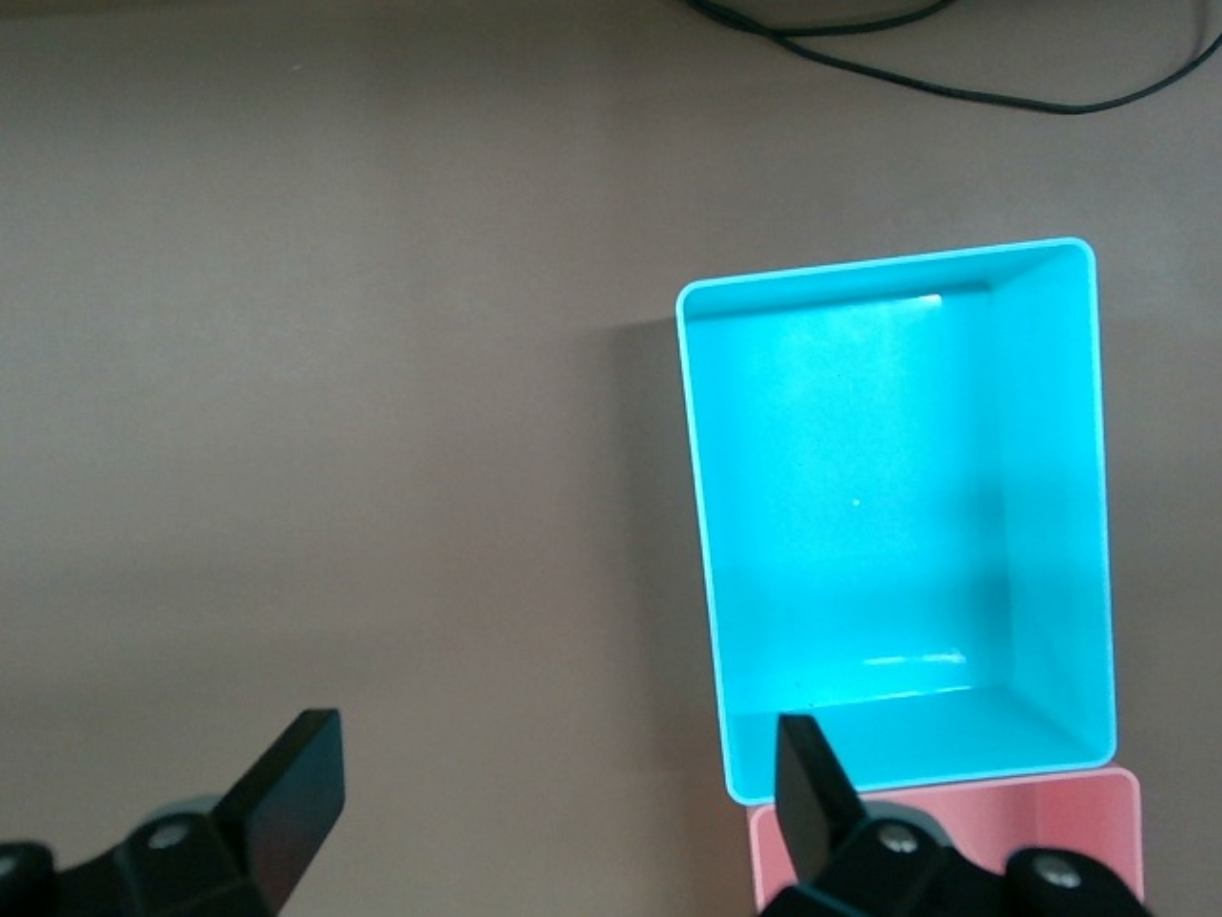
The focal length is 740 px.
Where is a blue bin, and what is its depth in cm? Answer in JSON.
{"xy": [898, 411], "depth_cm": 52.7}
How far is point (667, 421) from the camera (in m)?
0.530
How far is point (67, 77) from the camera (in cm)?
51.0
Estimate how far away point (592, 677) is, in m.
0.548
